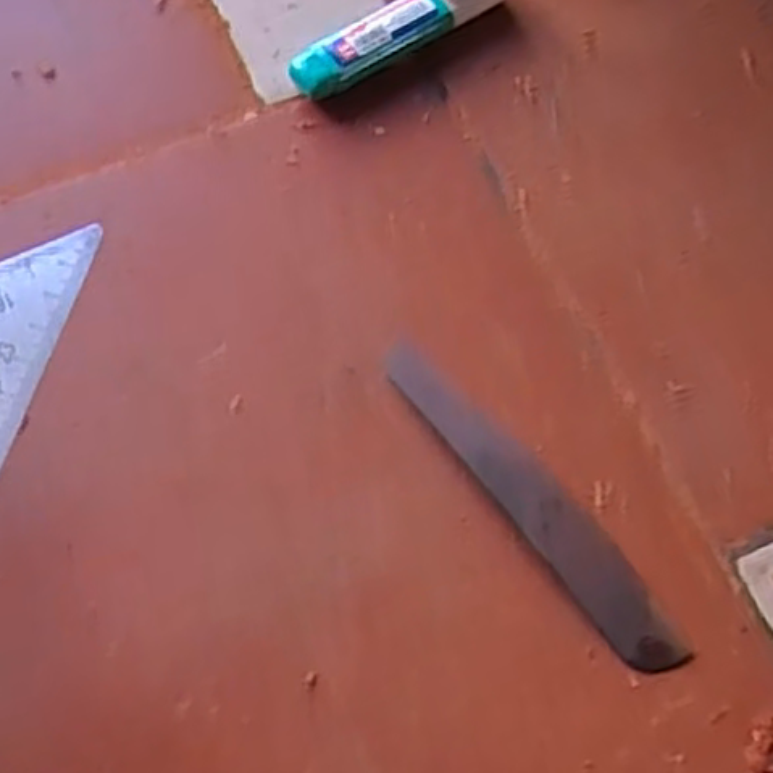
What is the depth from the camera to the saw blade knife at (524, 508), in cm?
39.0
